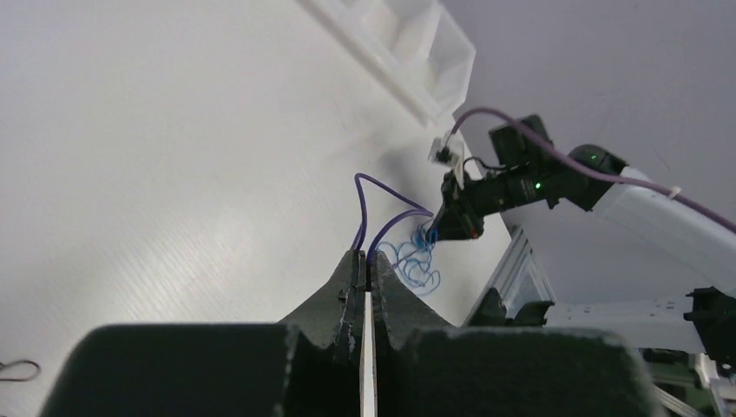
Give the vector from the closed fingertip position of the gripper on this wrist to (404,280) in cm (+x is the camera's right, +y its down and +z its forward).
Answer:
(5.5, 9.5, 46.5)

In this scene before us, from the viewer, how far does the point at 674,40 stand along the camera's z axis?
1.917ft

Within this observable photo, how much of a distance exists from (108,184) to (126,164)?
2.7cm

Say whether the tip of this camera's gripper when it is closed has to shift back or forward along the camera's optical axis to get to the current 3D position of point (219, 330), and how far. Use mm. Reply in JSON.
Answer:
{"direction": "back", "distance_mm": 117}

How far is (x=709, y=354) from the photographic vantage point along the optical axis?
41.8 cm

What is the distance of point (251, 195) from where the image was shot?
0.463 m

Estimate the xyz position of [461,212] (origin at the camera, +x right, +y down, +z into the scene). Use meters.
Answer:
(0.135, 0.003, 0.564)

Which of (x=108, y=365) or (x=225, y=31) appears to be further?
(x=225, y=31)

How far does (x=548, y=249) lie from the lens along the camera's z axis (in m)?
0.917

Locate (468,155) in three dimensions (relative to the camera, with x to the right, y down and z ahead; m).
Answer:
(0.217, -0.124, 0.840)

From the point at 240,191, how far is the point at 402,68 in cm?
35.4

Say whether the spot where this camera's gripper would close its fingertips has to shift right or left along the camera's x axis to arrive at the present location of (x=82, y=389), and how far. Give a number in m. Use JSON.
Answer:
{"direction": "left", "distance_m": 0.021}

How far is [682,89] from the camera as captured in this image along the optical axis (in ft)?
2.003

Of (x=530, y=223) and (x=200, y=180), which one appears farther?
(x=530, y=223)

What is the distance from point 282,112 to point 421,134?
0.978 ft

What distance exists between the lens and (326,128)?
0.565 m

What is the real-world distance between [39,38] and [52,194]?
5.90 inches

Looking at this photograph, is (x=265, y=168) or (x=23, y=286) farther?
(x=265, y=168)

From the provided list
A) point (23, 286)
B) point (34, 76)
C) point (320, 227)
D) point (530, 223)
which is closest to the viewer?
point (23, 286)

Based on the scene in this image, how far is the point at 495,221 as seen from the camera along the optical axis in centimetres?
84.8

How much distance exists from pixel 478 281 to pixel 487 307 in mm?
53

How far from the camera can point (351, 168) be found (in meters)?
0.583

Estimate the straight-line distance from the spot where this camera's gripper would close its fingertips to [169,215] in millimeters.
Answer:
325

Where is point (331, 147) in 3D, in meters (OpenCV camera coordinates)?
(-0.059, -0.095, 0.565)

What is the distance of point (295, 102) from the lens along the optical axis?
53.4cm

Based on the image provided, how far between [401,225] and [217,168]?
1.021ft

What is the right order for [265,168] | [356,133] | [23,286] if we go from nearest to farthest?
[23,286] → [265,168] → [356,133]
